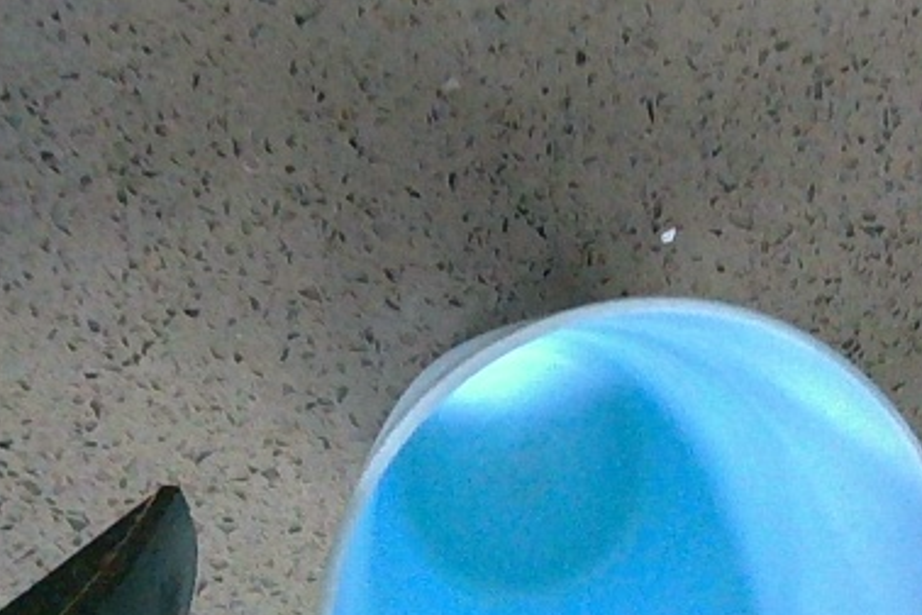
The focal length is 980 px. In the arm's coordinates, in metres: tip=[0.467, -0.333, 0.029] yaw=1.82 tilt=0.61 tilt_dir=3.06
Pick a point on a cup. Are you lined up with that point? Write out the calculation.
Cup: pixel (647, 591)
Going straight down, the gripper lands at: (424, 453)
Gap right in the picture ~ 0.037 m
Gap up in the picture ~ -0.023 m
Picture right, in the arm's axes = (cos(yaw), sin(yaw)) = (cos(1.82), sin(1.82)) = (-0.247, 0.969)
Picture up, in the arm's axes = (-sin(yaw), cos(yaw)) = (-0.969, -0.247)
Move = gap right * picture right + gap up * picture up = 0.037 * (-0.247, 0.969) + (-0.023) * (-0.969, -0.247) = (0.013, 0.042) m
Target = tip + move = (0.467, -0.333) + (0.013, 0.042) = (0.480, -0.291) m
Length of the move = sqrt(0.013**2 + 0.042**2) = 0.044 m
Lined up (within 0.02 m)? 0.044 >= 0.02, so no
